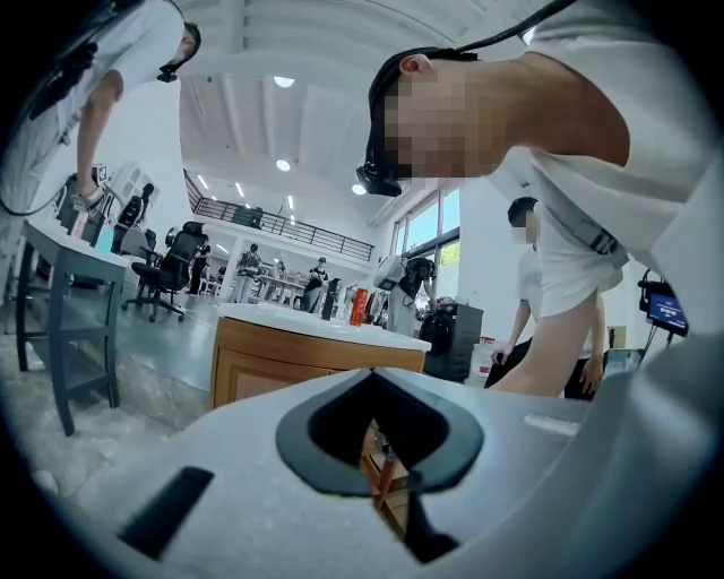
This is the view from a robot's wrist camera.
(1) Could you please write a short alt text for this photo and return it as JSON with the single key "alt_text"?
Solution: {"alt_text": "Fisheye view from a gripper in a bright, busy workshop, with a person in a white shirt leaning over in the foreground and others working in the background."}
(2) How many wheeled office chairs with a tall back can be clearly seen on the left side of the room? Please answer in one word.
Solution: One
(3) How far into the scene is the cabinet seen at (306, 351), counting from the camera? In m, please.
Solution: 0.39 m.
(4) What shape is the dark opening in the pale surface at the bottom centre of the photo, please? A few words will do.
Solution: Like an upside-down heart or spade
